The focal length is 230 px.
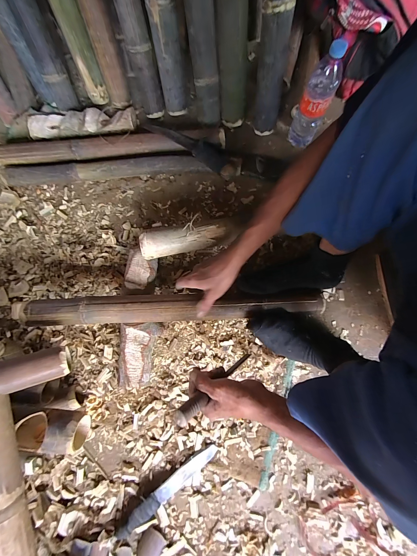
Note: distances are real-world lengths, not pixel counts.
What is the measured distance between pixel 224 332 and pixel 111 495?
423mm

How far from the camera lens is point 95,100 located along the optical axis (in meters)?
0.704

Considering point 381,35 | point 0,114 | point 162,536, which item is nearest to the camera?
point 162,536

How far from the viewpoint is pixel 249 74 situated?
0.699 meters

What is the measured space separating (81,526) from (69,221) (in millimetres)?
702

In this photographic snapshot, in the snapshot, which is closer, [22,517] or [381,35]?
[22,517]

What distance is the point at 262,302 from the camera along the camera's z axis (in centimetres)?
50.9

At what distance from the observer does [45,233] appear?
0.639 m

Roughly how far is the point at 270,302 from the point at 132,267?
33.0 cm

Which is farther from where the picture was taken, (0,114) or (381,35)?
(0,114)

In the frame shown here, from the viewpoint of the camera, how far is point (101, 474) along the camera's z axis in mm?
514

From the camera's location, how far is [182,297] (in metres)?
0.509

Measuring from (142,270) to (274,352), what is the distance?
0.363 metres

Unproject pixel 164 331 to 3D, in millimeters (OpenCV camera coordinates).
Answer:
(-106, 128, 558)

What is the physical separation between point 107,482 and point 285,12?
1050 millimetres

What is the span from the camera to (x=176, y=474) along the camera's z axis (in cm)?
49.9

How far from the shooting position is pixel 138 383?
0.491 m

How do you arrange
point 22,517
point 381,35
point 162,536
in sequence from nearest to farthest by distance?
point 22,517 → point 162,536 → point 381,35

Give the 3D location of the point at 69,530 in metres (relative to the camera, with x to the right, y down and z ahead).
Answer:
(-0.287, 0.520, 0.480)

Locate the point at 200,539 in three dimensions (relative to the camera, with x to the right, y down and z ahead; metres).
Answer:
(-0.017, 0.534, 0.477)

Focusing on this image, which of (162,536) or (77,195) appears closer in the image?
(162,536)

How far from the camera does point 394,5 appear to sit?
581mm

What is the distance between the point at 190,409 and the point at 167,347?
222 mm
